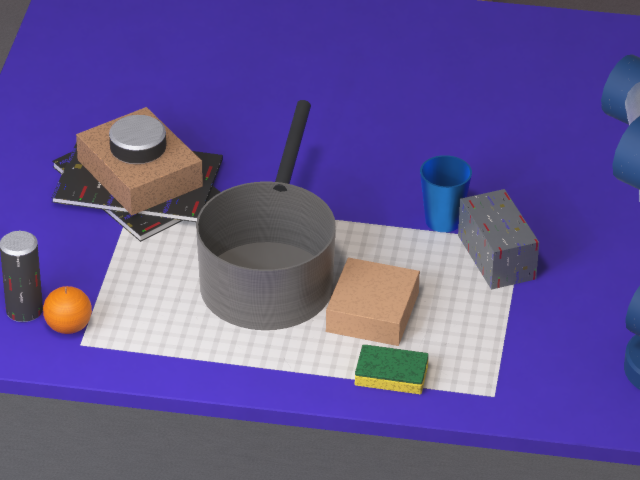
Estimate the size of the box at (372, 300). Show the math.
Real size ≈ 11.5 cm
Opposite edges: (333, 293), (412, 309)
Apparent size = sqrt((412 - 333)^2 + (309 - 293)^2) = 81 px
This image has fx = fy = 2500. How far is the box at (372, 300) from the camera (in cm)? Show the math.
Depth = focal length * real size / apparent size = 2500 * 11.5 / 81 = 354.9 cm
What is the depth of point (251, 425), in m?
4.668
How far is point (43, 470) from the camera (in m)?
4.573
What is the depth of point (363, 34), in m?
4.141
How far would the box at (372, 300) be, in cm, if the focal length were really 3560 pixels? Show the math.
Depth = focal length * real size / apparent size = 3560 * 11.5 / 81 = 505.4 cm
